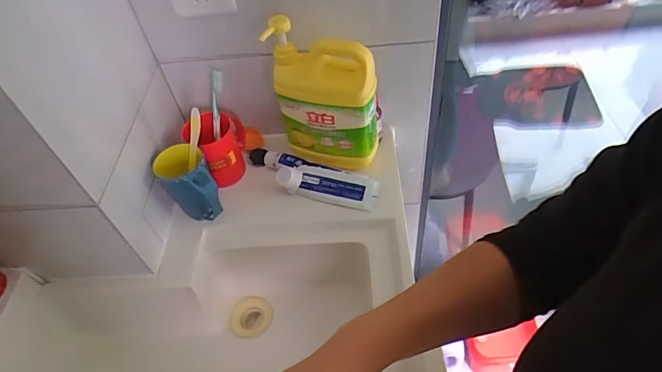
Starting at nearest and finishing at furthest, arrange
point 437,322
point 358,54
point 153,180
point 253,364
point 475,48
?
point 437,322 < point 358,54 < point 153,180 < point 253,364 < point 475,48

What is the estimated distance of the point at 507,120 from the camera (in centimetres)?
217.6

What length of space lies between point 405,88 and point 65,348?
26.27 inches

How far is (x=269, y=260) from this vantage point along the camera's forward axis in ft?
2.331

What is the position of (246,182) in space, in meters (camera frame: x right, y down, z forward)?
(-0.144, -0.006, 0.755)

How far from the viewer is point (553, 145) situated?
2.242 metres

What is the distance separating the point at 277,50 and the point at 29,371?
575 millimetres

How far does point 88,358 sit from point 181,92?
0.448 meters

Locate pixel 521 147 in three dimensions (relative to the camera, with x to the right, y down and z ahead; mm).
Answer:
(953, -192, 2215)

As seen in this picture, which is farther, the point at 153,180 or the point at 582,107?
the point at 582,107

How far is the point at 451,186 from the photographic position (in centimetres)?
207.6

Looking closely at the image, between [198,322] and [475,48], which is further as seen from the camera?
[475,48]

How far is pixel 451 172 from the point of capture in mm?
2046

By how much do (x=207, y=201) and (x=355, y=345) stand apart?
1.303ft

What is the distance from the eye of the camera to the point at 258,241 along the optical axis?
2.259 ft

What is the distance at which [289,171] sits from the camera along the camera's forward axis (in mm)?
724

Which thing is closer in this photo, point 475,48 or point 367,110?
point 367,110

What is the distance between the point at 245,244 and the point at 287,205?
92mm

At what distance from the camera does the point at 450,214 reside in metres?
1.757

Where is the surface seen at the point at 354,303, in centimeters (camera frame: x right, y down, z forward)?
(3.9, 19.5, 73.4)

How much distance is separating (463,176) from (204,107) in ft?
5.128

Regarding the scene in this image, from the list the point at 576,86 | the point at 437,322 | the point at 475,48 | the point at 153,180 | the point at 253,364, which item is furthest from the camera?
the point at 475,48

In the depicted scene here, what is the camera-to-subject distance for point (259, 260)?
70.9 cm
